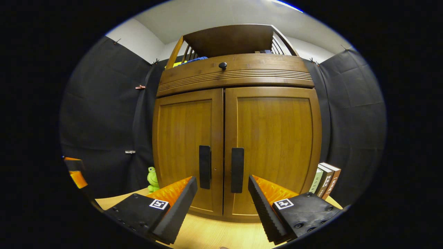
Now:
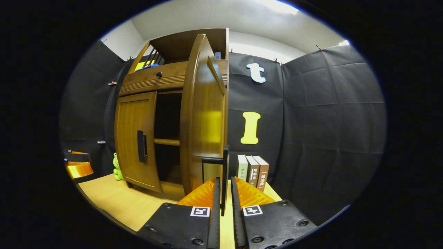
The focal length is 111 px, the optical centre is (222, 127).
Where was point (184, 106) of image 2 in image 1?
moved
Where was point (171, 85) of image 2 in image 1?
[245, 81]
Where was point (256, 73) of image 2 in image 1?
hidden
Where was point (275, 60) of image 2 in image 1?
[311, 59]
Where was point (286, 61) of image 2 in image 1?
[320, 60]
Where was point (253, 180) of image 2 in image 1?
[324, 187]
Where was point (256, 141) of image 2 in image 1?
hidden
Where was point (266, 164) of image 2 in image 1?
[338, 170]
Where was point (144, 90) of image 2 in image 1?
[200, 87]
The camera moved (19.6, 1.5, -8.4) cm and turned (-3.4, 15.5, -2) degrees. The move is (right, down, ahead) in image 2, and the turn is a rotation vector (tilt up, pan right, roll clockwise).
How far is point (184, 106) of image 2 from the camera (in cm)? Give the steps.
Same point in image 1: it moved, so can't triangulate
Depth by eye ≈ 13.0 cm
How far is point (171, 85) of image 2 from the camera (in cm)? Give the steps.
Same point in image 1: (245, 81)
Lens distortion: too large to triangulate
Depth by eye ≈ 37.6 cm
